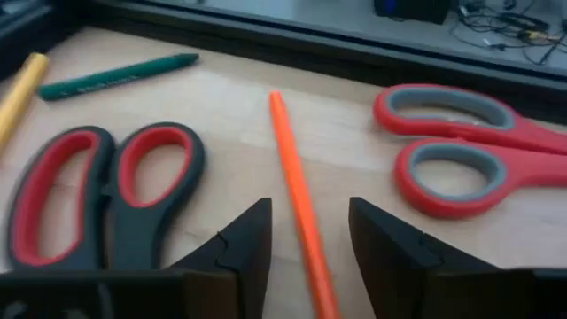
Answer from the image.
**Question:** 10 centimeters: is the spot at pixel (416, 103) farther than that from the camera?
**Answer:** Yes.

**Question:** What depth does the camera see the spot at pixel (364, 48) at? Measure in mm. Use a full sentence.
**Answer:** Along the camera's viewing axis, the spot at pixel (364, 48) is 163 millimeters out.

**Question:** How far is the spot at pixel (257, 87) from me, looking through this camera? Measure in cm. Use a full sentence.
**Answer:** From where the picture was taken, the spot at pixel (257, 87) is about 17.0 centimeters away.

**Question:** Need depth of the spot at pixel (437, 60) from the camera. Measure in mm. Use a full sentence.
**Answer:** From where the picture was taken, the spot at pixel (437, 60) is about 155 millimeters away.

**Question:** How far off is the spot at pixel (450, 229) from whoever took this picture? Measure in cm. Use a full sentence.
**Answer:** From the viewpoint of this photo, the spot at pixel (450, 229) is 11.9 centimeters away.

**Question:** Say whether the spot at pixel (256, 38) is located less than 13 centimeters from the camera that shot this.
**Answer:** No.

